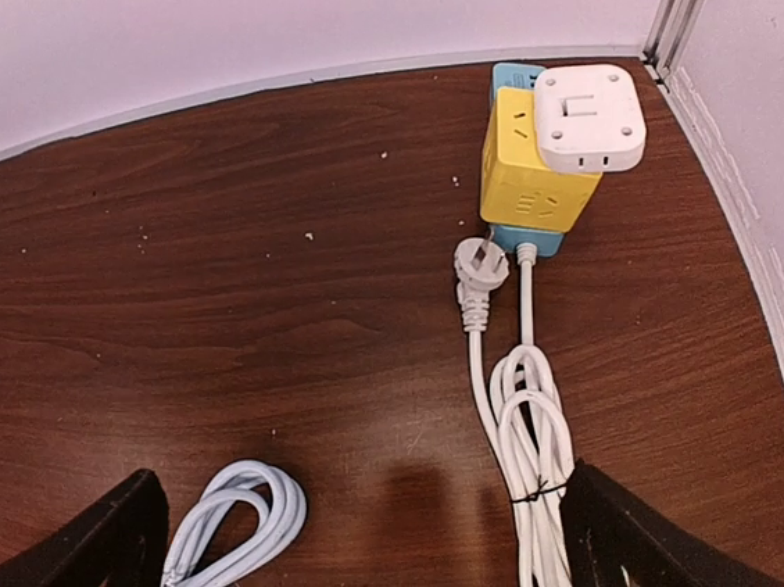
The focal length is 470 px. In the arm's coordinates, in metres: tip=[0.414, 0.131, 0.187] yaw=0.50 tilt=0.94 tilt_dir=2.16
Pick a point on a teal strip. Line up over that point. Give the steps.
Teal strip: at (539, 239)
Going straight down, the gripper lands at: (407, 499)
Offset right in the picture ≈ 0.093 m
Offset up in the picture ≈ 0.149 m
Picture right, in the arm's axes = (cos(yaw), sin(yaw)) = (cos(0.50), sin(0.50)) = (0.878, 0.479)
Picture up, in the arm's axes = (-sin(yaw), cos(yaw)) = (-0.479, 0.878)
Move = offset right · picture right + offset up · picture up = 0.093 · (0.878, 0.479) + 0.149 · (-0.479, 0.878) = (0.010, 0.175) m
Target = tip + move = (0.414, 0.131) + (0.010, 0.175) = (0.424, 0.306) m
Length of the move = √(0.010² + 0.175²) = 0.175 m
Lined up already (within 0.02 m)? 0.175 ≥ 0.02, so no
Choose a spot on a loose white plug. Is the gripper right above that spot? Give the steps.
Loose white plug: at (479, 269)
Going straight down, the gripper lands at: (407, 499)
Offset right in the picture ≈ 0.050 m
Offset up in the picture ≈ 0.127 m
Picture right, in the arm's axes = (cos(yaw), sin(yaw)) = (cos(0.50), sin(0.50)) = (0.878, 0.479)
Picture up, in the arm's axes = (-sin(yaw), cos(yaw)) = (-0.479, 0.878)
Move = offset right · picture right + offset up · picture up = 0.050 · (0.878, 0.479) + 0.127 · (-0.479, 0.878) = (-0.017, 0.135) m
Target = tip + move = (0.414, 0.131) + (-0.017, 0.135) = (0.397, 0.266) m
Length of the move = √((-0.017)² + 0.135²) = 0.136 m
Lined up (within 0.02 m)? 0.136 ≥ 0.02, so no
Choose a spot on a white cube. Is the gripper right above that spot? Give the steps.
White cube: at (587, 117)
Going straight down, the gripper lands at: (407, 499)
Offset right in the picture ≈ 0.111 m
Offset up in the picture ≈ 0.170 m
Picture right, in the arm's axes = (cos(yaw), sin(yaw)) = (cos(0.50), sin(0.50)) = (0.878, 0.479)
Picture up, in the arm's axes = (-sin(yaw), cos(yaw)) = (-0.479, 0.878)
Move = offset right · picture right + offset up · picture up = 0.111 · (0.878, 0.479) + 0.170 · (-0.479, 0.878) = (0.016, 0.202) m
Target = tip + move = (0.414, 0.131) + (0.016, 0.202) = (0.430, 0.333) m
Length of the move = √(0.016² + 0.202²) = 0.203 m
Lined up (within 0.02 m)? 0.203 ≥ 0.02, so no
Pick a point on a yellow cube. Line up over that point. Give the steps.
Yellow cube: at (532, 179)
Going straight down, the gripper lands at: (407, 499)
Offset right in the picture ≈ 0.079 m
Offset up in the picture ≈ 0.151 m
Picture right, in the arm's axes = (cos(yaw), sin(yaw)) = (cos(0.50), sin(0.50)) = (0.878, 0.479)
Picture up, in the arm's axes = (-sin(yaw), cos(yaw)) = (-0.479, 0.878)
Move = offset right · picture right + offset up · picture up = 0.079 · (0.878, 0.479) + 0.151 · (-0.479, 0.878) = (-0.003, 0.170) m
Target = tip + move = (0.414, 0.131) + (-0.003, 0.170) = (0.411, 0.301) m
Length of the move = √((-0.003)² + 0.170²) = 0.170 m
Lined up already (within 0.02 m)? 0.170 ≥ 0.02, so no
